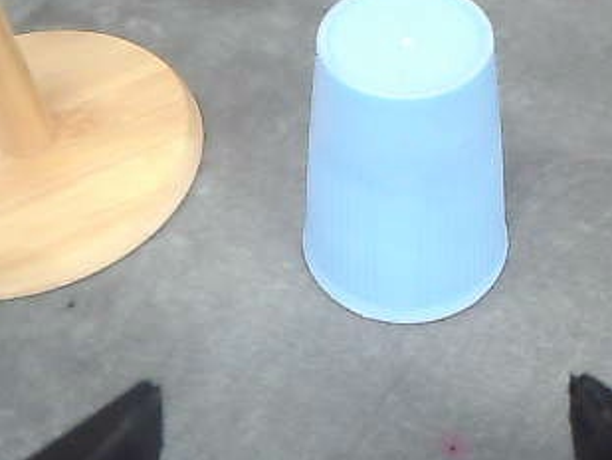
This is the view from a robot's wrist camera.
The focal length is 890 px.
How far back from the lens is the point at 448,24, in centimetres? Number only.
28.3

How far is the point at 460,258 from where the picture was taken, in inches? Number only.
12.8

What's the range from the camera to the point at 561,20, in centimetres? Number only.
44.0

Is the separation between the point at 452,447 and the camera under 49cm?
Yes.

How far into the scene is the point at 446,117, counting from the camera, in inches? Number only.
10.8

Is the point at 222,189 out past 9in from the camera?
Yes.

